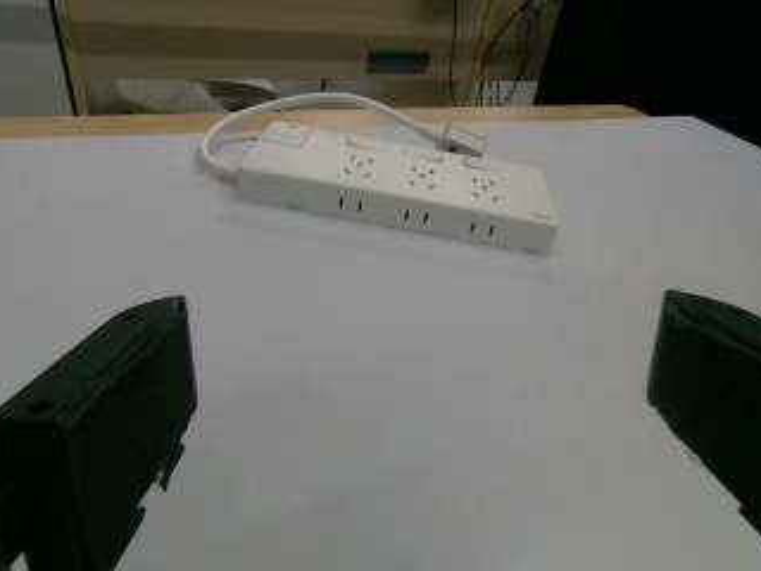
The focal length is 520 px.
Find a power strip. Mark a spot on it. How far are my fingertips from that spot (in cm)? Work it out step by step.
Where the fingertips would meet: at (410, 320), depth ≈ 11.4 cm
Power strip: at (426, 191), depth ≈ 34.3 cm
Forward = object depth − fingertip depth = 34.3 − 11.4 = 22.9 cm
Right of the fingertips ≈ 3.0 cm
Down from the fingertips ≈ -7.0 cm
Total distance = √(forward² + right² + down²) = √(22.9² + 3.0² + (-7.0)²) = 24.1 cm
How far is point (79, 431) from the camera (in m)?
0.061
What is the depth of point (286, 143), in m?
0.367
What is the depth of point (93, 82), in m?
1.283
